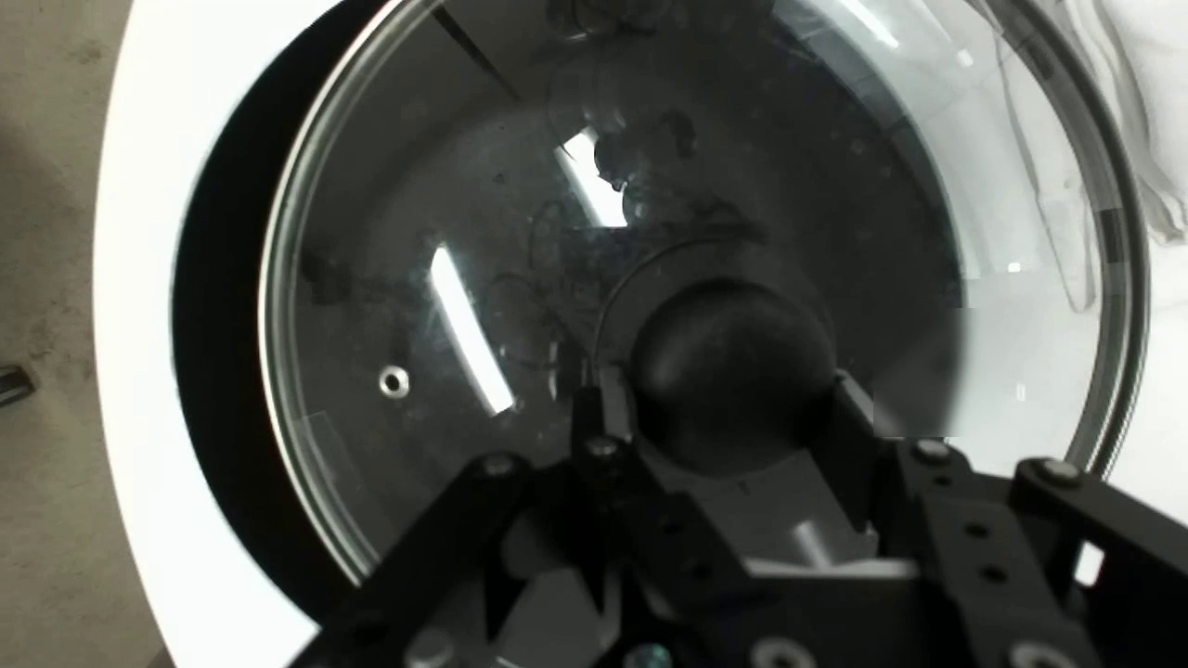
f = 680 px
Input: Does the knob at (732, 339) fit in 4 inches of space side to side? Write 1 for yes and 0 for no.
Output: 1
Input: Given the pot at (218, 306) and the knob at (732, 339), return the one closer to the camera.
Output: knob
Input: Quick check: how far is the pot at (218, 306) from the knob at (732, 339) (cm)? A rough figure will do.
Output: 16
